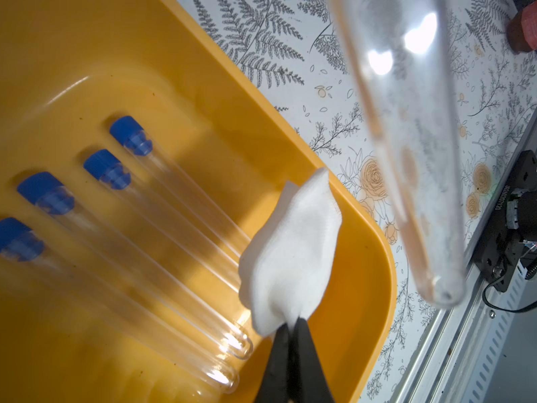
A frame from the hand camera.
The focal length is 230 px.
The tray at (x=364, y=314), left or right of the fingertips, and how much?
5.1 cm to the right
